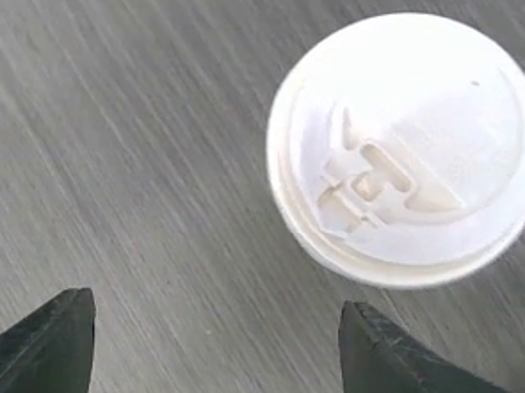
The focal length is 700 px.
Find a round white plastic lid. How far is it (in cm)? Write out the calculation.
Pixel: (408, 136)
Edges: (407, 15), (407, 287)
Apparent size = 287 − 15 = 272 px
Physical size ≈ 8.6 cm
Distance from the camera = focal length × physical size / apparent size = 700 × 8.6 / 272 = 22.1 cm
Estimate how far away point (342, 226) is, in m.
0.215
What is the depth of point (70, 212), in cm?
33.9
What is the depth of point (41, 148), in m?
0.342
